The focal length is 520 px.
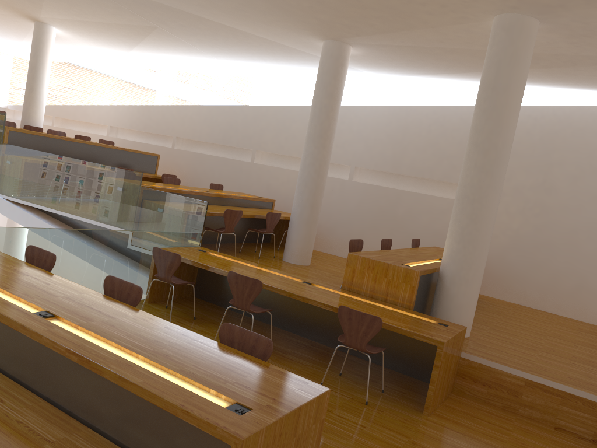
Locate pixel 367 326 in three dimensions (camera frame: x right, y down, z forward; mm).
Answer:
(540, 804, 4038)

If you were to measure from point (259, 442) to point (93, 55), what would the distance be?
12.7m

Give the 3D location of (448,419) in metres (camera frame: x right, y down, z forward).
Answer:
(1.17, 1.53, 4.05)

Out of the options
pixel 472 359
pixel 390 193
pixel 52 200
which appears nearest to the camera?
pixel 472 359

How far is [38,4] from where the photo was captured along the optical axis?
958 cm

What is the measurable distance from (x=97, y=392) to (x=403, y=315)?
2.88m

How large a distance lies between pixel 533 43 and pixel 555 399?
326 cm

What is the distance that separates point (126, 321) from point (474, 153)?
143 inches

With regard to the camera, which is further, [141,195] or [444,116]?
[444,116]

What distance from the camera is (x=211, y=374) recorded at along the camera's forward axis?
2.55 m

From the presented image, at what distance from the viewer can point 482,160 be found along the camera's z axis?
502cm

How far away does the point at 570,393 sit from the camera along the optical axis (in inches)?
166

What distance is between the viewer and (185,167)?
11248 millimetres

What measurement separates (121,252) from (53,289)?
1.91m

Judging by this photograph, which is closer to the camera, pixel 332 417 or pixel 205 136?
pixel 332 417

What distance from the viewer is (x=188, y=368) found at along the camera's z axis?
2563 mm

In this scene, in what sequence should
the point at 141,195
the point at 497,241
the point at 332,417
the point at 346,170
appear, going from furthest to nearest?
the point at 346,170 > the point at 497,241 > the point at 141,195 > the point at 332,417

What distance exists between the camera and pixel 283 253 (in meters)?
8.45

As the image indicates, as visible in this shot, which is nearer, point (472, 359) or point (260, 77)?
point (472, 359)

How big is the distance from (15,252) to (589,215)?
721cm

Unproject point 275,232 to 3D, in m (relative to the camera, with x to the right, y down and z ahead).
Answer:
(-0.42, 0.15, 9.43)

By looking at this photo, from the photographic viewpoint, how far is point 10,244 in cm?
439

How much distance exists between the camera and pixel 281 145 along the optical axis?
32.8 ft
